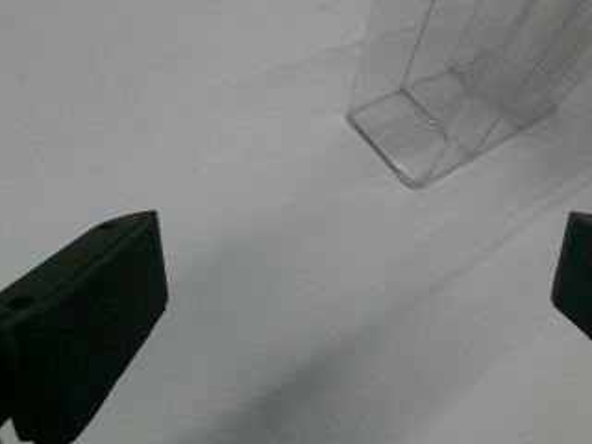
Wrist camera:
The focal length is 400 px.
Tell me if the spot at pixel (359, 394) is nearer to the camera than 28 cm.
A. No
B. Yes
B

Of the spot at pixel (187, 389) and the spot at pixel (507, 160), is the latter farther from the camera?
A. No
B. Yes
B

What distance is the spot at pixel (380, 97) from the camera at?
A. 22 cm
B. 10 cm
C. 5 cm
A

How far from the camera would you say the spot at pixel (422, 45) is?
A. 19 cm
B. 10 cm
A

Tell me the distance from the viewpoint to the spot at pixel (313, 198).
A. 19 cm
B. 63 cm
C. 34 cm
D. 10 cm
A

